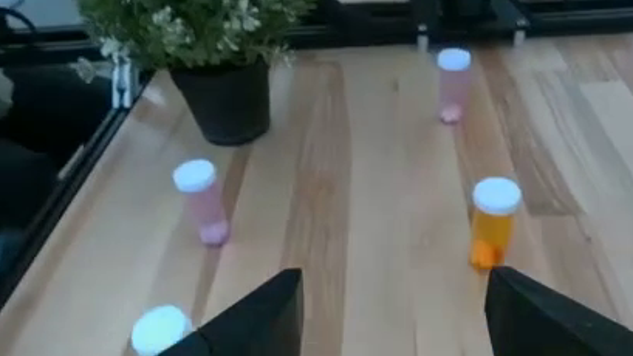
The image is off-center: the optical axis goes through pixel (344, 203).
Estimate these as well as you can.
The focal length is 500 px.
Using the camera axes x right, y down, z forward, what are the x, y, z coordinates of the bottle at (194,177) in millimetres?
(-103, -18, 328)
